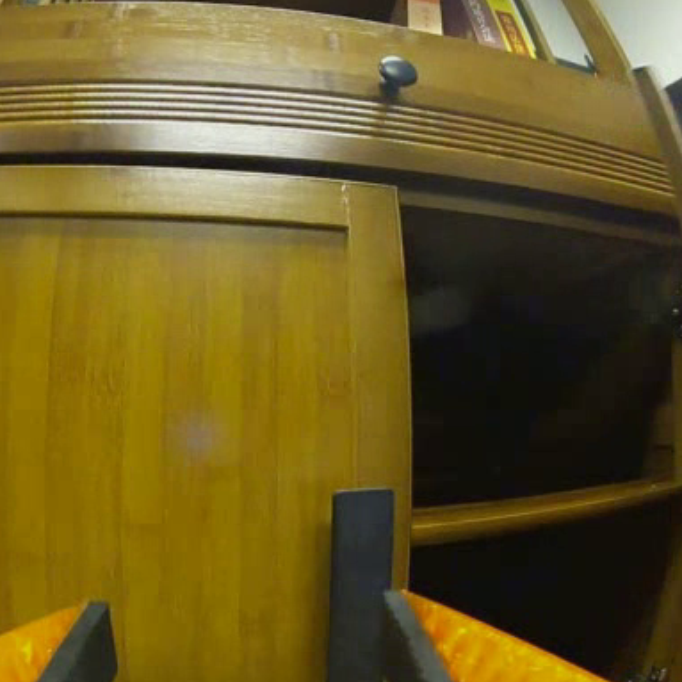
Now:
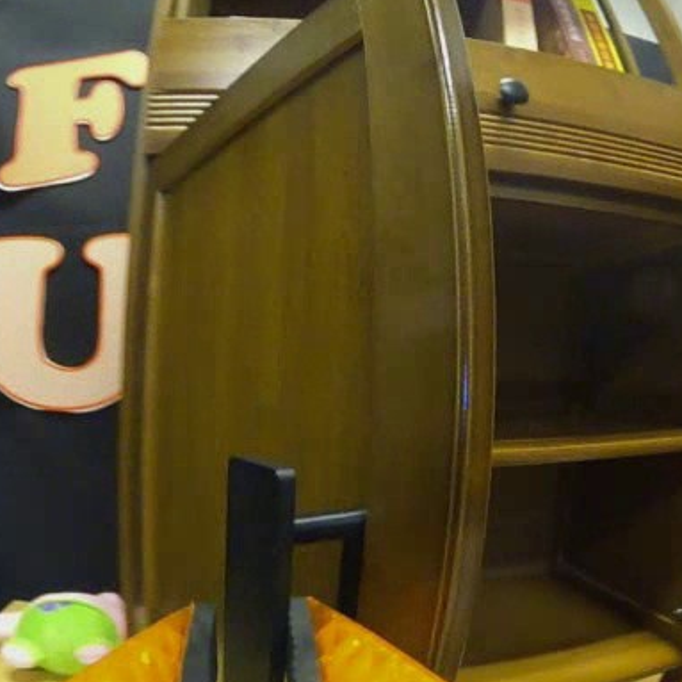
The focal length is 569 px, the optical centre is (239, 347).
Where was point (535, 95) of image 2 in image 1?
[427, 78]
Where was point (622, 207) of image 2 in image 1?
[539, 213]
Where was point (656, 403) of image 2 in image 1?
[589, 450]
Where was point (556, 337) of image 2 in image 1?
[468, 378]
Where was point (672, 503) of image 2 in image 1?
[613, 565]
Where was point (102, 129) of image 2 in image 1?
out of view
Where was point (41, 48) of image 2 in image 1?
out of view
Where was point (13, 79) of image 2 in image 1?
out of view
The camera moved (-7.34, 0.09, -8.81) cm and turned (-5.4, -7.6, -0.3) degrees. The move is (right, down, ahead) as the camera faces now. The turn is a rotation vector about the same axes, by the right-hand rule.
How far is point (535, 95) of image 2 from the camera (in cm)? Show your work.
Same point in image 1: (427, 78)
Lens distortion: too large to triangulate
Depth: about 37.9 cm
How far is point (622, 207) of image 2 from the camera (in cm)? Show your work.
Same point in image 1: (539, 213)
Lens distortion: too large to triangulate
Depth: about 38.2 cm
